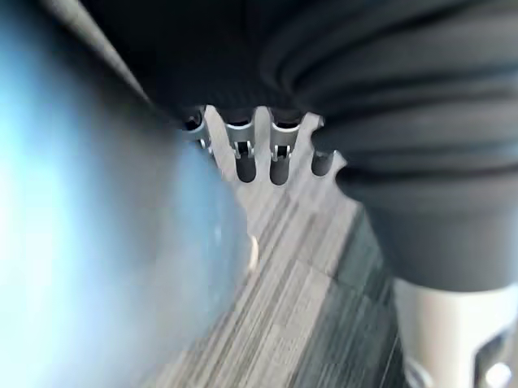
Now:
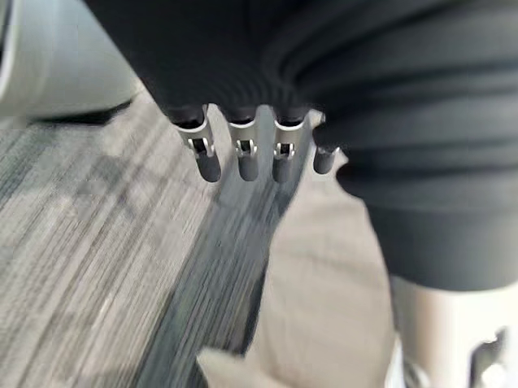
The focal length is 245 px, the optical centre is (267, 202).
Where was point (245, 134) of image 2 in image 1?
on the gripper
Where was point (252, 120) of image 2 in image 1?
on the gripper
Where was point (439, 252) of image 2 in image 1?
on the gripper
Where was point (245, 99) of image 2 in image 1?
on the gripper
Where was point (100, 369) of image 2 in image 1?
out of view
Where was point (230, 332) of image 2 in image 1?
out of view
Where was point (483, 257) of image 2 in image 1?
on the gripper
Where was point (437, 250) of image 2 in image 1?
on the gripper
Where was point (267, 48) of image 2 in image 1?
on the gripper
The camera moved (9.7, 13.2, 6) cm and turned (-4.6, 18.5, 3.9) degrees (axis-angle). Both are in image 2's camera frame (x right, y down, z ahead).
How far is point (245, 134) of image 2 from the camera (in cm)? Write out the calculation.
In image 1: it moves with the camera, so can't triangulate
Depth ≈ 14.8 cm
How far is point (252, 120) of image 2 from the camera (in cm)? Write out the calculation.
In image 1: it moves with the camera, so can't triangulate
Depth ≈ 14.1 cm
